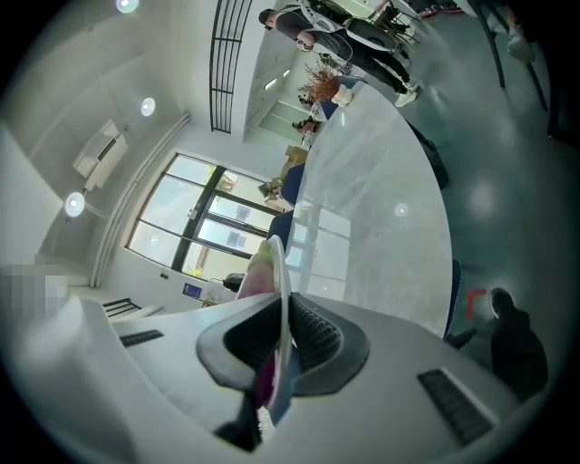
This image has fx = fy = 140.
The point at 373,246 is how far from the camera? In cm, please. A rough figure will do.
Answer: The point at 373,246 sits 23 cm from the camera.
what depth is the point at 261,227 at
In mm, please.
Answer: The camera sees the point at 261,227 at a depth of 4060 mm.
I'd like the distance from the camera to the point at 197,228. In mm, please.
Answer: From where the picture was taken, the point at 197,228 is about 3403 mm away.
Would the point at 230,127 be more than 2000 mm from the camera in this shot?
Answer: yes
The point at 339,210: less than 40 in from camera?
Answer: yes
